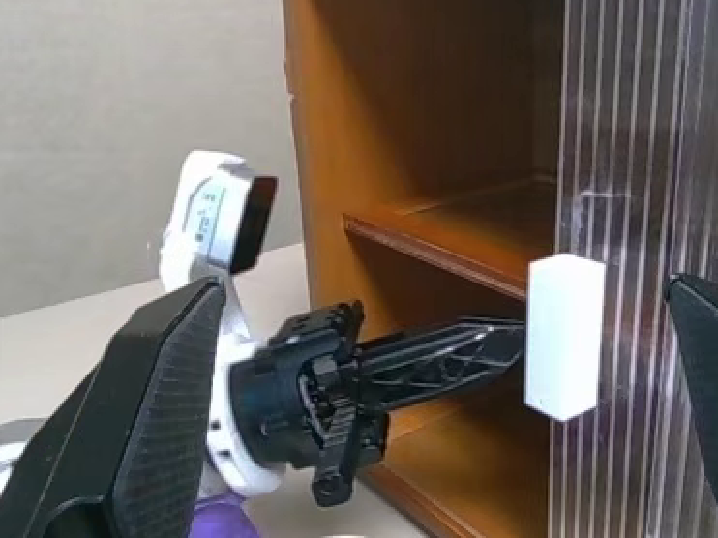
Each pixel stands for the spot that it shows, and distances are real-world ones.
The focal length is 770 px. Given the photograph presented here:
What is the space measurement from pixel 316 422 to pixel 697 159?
0.16m

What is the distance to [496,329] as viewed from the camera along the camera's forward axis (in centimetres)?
28.5

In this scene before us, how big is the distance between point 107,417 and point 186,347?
1.8 cm

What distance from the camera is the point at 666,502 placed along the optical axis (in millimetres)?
249

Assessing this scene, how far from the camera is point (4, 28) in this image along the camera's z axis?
0.84 m

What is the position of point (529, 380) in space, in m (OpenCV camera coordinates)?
(0.060, 0.039, 0.266)

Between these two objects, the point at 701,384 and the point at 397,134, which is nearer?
the point at 701,384

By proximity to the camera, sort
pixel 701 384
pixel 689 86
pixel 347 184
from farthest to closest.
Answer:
pixel 347 184
pixel 689 86
pixel 701 384

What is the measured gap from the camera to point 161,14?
917 mm

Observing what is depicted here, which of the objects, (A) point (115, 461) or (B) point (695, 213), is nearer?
(A) point (115, 461)

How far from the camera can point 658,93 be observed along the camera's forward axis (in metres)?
0.22

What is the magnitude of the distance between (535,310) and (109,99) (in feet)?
2.56

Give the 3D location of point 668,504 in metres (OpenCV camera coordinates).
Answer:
(0.102, 0.078, 0.248)

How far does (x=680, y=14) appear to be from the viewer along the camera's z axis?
204mm

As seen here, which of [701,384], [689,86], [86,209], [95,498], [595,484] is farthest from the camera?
[86,209]

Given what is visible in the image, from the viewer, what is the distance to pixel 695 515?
9.57 inches

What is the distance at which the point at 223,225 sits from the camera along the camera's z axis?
0.913 ft

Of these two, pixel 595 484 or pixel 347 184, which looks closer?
pixel 595 484

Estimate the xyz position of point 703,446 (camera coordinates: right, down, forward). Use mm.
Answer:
(45, 23, 97)

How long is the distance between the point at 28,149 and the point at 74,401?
0.89 m

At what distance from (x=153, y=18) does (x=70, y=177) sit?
0.21 metres

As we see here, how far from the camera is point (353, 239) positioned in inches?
15.65

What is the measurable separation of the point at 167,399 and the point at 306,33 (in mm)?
294
